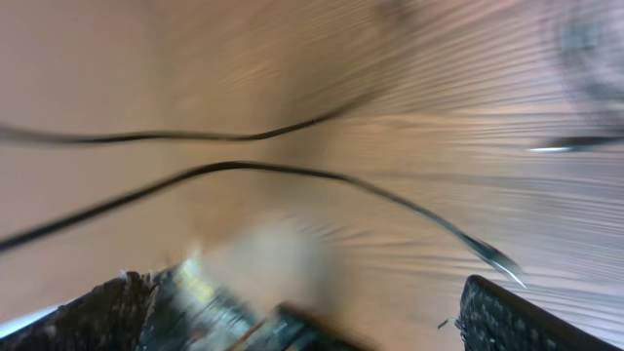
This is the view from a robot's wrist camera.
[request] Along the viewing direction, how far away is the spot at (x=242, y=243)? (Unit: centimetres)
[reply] The spot at (x=242, y=243) sits about 73.6 centimetres away.
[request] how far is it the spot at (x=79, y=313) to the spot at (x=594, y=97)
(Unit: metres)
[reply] I get 0.367 metres.
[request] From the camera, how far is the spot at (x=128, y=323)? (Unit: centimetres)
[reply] The spot at (x=128, y=323) sits about 8.3 centimetres away.
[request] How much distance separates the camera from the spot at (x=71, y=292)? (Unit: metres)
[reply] 0.714 metres.
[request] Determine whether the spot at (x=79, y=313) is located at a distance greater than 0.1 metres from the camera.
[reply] Nope
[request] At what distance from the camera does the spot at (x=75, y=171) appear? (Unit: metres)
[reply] Depth: 0.721 metres.
